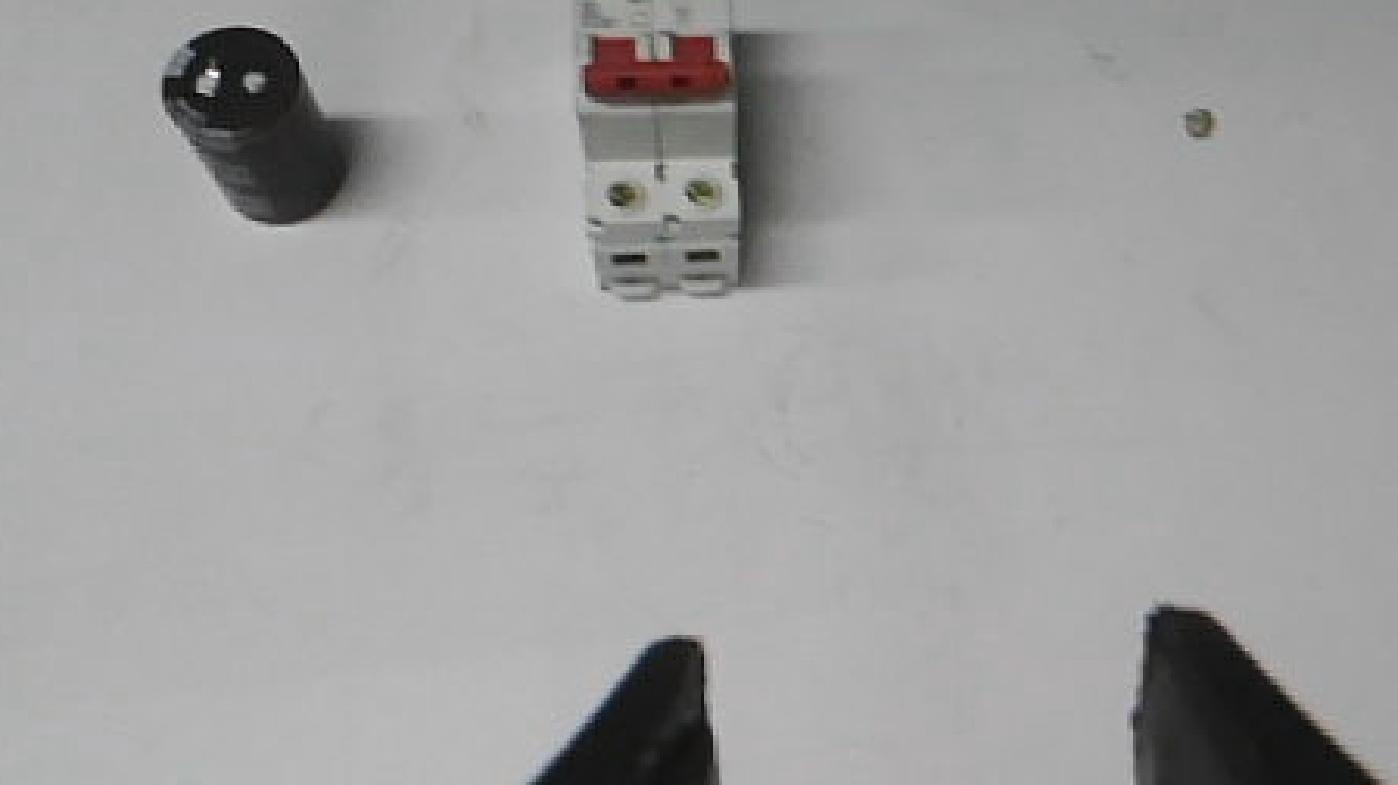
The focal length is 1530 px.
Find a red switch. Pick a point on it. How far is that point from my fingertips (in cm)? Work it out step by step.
Where the fingertips would meet: pixel (954, 746), depth ≈ 11.7 cm
Red switch: pixel (652, 123), depth ≈ 34.5 cm
Ahead = object depth - fingertip depth = 34.5 - 11.7 = 22.8 cm
Right of the fingertips ≈ -6.2 cm
Down from the fingertips ≈ -7.7 cm
Distance = sqrt(ahead^2 + right^2 + down^2) = sqrt(22.8^2 + (-6.2)^2 + (-7.7)^2) = 24.9 cm
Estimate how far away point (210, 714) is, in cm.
34.1
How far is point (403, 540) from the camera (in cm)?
36.1
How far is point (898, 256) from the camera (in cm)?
40.6
